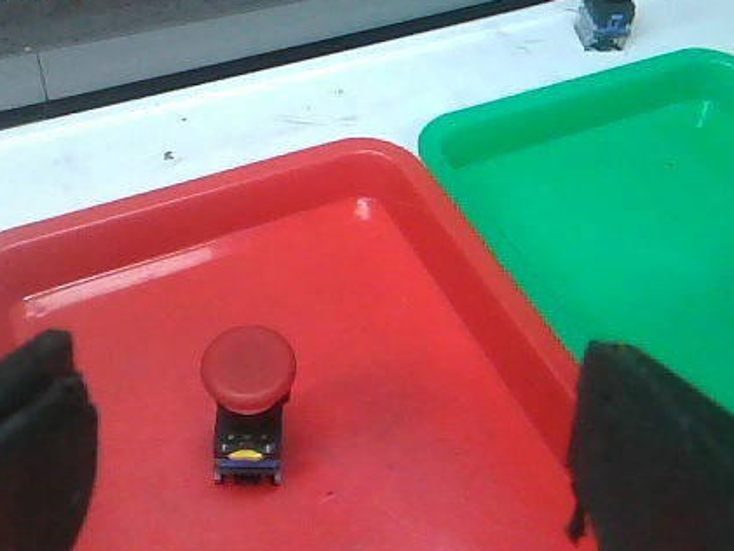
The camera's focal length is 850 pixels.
Input: From the camera, how far is the surface at <637, 379>, in inches?
Output: Maybe 3.8 inches.
Input: Taking 40 inches as the threshold, is the surface at <605, 108> beyond it from the camera? (yes/no)
Output: no
Input: Estimate the distance that separates the surface at <710, 326> and the surface at <530, 222>. Measure in inches.
Output: Around 4.4 inches, point to point.
Input: What's the range from the camera to the surface at <246, 213>, in inches?
Output: Around 19.1 inches.
Input: Estimate the real-world distance between the surface at <628, 210> and the surface at <246, 213>. Measure in inches.
Output: About 9.2 inches apart.
Input: In this photo, does the surface at <628, 210> lie less than 9 inches from the point the shot was taken from? (yes/no)
Output: no
Input: Distance of the surface at <537, 135> relative to the surface at <605, 108>, in inches?
Output: Approximately 2.2 inches.
Input: Which of these is closer to the viewer: the surface at <710, 326> or the surface at <537, 135>?
Output: The nearer one is the surface at <710, 326>.
